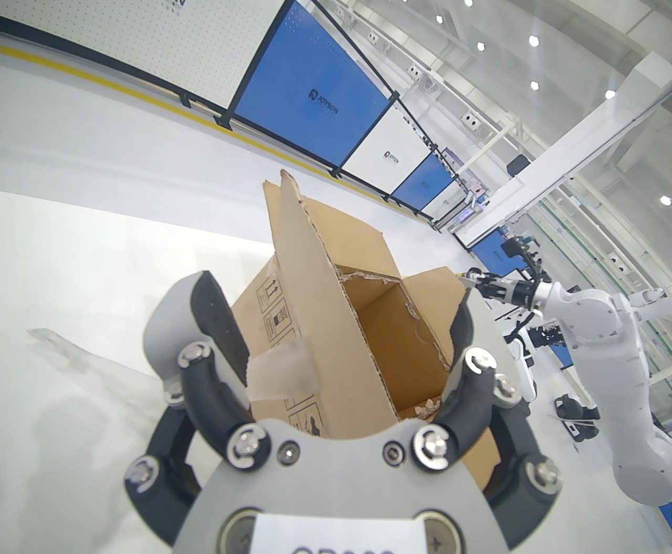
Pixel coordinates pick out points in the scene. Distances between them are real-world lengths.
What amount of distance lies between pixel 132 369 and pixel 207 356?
0.944 ft

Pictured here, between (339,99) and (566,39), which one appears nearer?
(339,99)

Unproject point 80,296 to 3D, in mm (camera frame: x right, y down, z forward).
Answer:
(-307, 23, 276)

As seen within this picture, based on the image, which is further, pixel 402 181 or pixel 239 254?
pixel 402 181

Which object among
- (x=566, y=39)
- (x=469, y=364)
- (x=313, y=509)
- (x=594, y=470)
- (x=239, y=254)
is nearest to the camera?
(x=313, y=509)

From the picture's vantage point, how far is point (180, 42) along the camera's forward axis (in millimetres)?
1518

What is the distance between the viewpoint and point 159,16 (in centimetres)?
135.6

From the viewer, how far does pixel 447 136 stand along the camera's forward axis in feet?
18.459

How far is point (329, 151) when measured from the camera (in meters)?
2.909

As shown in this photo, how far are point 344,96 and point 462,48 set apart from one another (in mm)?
5113

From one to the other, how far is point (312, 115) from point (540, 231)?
6.422 meters

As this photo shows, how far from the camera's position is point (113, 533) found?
0.188m

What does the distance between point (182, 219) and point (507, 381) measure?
4.822 feet

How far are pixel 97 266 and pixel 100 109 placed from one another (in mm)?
1650

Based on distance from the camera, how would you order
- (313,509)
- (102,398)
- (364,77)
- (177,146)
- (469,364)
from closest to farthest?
(313,509), (469,364), (102,398), (177,146), (364,77)

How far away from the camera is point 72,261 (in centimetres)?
28.9

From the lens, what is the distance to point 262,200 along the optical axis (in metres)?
1.815

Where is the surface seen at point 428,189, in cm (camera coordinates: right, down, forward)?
(155.5, -159.5, 456.5)

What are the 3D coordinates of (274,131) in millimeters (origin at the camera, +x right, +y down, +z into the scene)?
(-668, -1409, 2394)

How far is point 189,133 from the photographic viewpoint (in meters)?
1.688

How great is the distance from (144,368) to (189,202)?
130.8 centimetres

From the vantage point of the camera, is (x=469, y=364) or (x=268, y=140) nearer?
(x=469, y=364)

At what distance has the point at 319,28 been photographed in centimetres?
181.6
